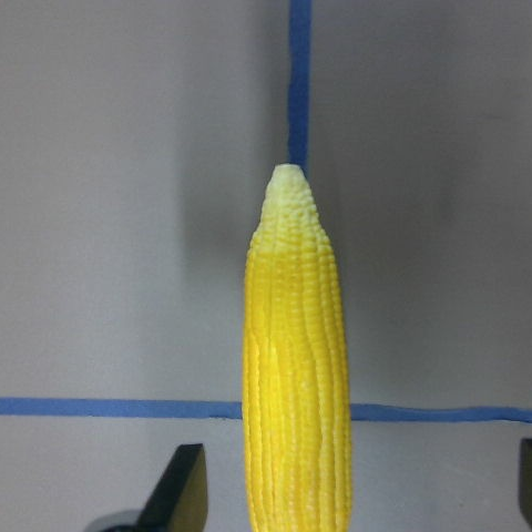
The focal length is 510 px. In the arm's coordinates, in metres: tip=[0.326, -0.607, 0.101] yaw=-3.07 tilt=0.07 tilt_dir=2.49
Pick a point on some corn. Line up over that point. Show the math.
Corn: at (295, 385)
Going straight down, the gripper lands at: (340, 373)
Offset right in the picture ≈ -0.019 m
Offset up in the picture ≈ -0.003 m
Picture right, in the arm's axes = (cos(yaw), sin(yaw)) = (cos(-3.07), sin(-3.07)) = (-0.997, -0.072)
Picture up, in the arm's axes = (-sin(yaw), cos(yaw)) = (0.072, -0.997)
Move = offset right × picture right + offset up × picture up = -0.019 × (-0.997, -0.072) + (-0.003) × (0.072, -0.997) = (0.019, 0.004) m
Target = tip + move = (0.326, -0.607) + (0.019, 0.004) = (0.345, -0.603) m
Length of the move = √(0.019² + 0.004²) = 0.019 m
Lined up before moving (within 0.02 m)? 0.019 < 0.02, so yes
